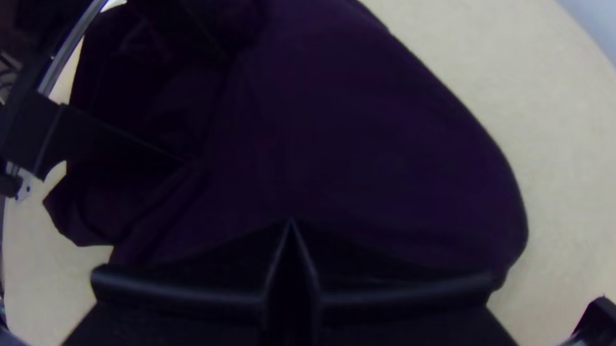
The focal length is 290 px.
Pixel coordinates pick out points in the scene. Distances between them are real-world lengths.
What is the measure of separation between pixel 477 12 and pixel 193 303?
284 mm

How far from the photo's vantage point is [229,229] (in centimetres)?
13.7

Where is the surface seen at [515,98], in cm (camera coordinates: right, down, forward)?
(15.0, -5.0, 16.1)

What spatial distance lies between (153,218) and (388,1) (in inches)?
9.82

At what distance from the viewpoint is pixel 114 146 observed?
101 mm

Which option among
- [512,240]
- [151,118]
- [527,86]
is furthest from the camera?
[527,86]

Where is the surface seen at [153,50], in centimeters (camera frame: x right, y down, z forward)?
(-8.9, -7.0, 13.8)

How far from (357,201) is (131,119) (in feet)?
0.43

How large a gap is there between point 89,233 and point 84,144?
0.240ft

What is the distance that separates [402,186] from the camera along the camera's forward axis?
0.436 ft

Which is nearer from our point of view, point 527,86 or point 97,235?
point 97,235

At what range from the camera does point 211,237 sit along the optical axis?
137 millimetres

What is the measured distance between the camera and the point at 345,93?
13.6cm

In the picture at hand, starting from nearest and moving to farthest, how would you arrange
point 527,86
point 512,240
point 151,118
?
point 512,240 < point 151,118 < point 527,86

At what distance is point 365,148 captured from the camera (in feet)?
0.45

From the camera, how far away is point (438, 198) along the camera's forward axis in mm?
130

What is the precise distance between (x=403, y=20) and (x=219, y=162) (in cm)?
18.4

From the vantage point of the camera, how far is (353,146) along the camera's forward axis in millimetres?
136

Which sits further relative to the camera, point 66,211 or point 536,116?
point 536,116

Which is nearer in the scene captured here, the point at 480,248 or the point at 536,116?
the point at 480,248

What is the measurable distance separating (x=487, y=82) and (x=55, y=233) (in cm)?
39.3

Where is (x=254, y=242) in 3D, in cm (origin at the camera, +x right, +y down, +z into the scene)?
(-1.4, 1.8, 7.2)

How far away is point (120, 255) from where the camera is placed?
5.36 inches
